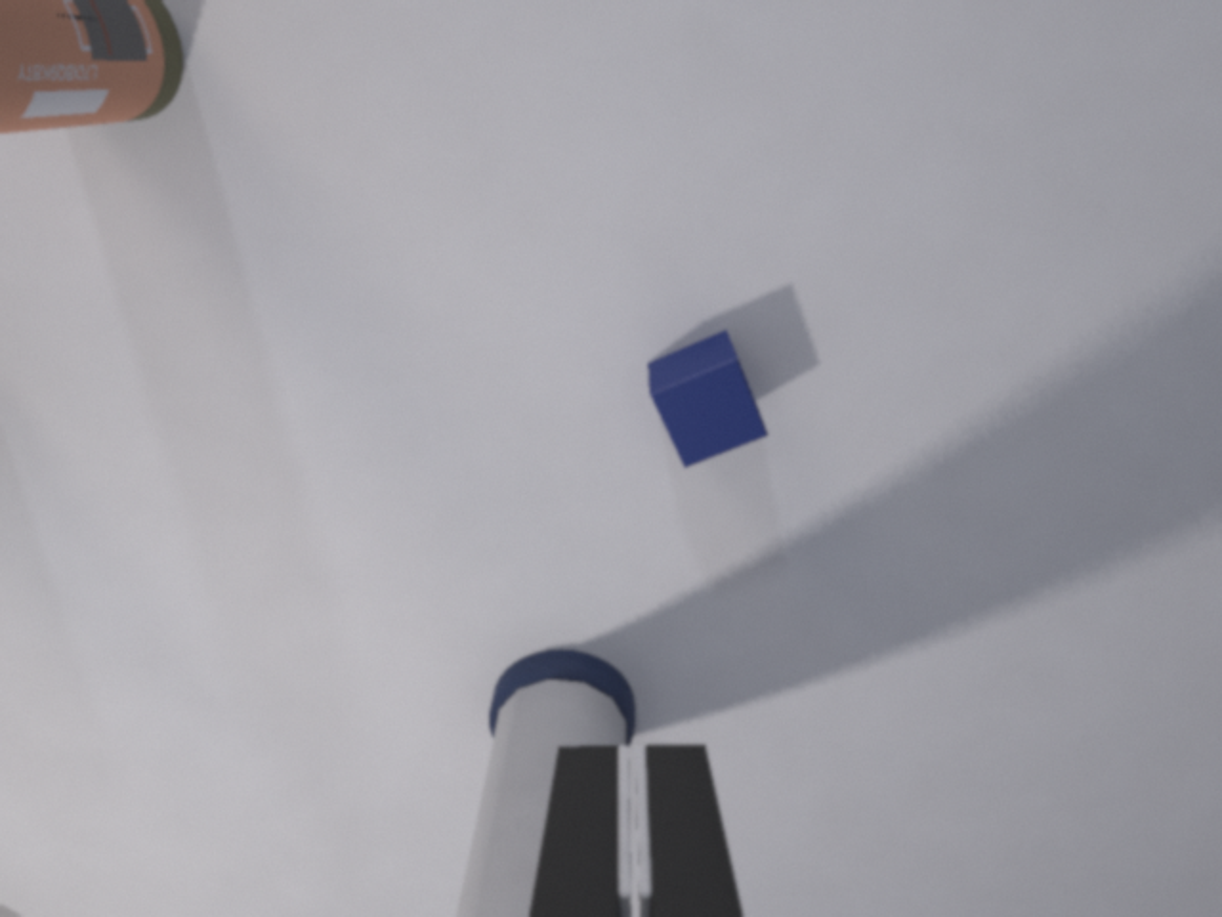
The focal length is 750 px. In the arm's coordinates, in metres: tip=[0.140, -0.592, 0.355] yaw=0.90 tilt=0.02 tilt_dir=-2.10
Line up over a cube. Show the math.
Cube: pixel (705, 400)
Going straight down, the gripper lands at: (632, 294)
Offset right in the picture ≈ 0.032 m
Offset up in the picture ≈ -0.037 m
Picture right, in the arm's axes = (cos(yaw), sin(yaw)) = (cos(0.90), sin(0.90)) = (0.622, 0.783)
Picture up, in the arm's axes = (-sin(yaw), cos(yaw)) = (-0.783, 0.622)
Move = offset right · picture right + offset up · picture up = 0.032 · (0.622, 0.783) + (-0.037) · (-0.783, 0.622) = (0.049, 0.002) m
Target = tip + move = (0.140, -0.592) + (0.049, 0.002) = (0.189, -0.590) m
Distance to move = √(0.049² + 0.002²) = 0.049 m
Lined up before moving (within 0.02 m)? 0.049 ≥ 0.02, so no
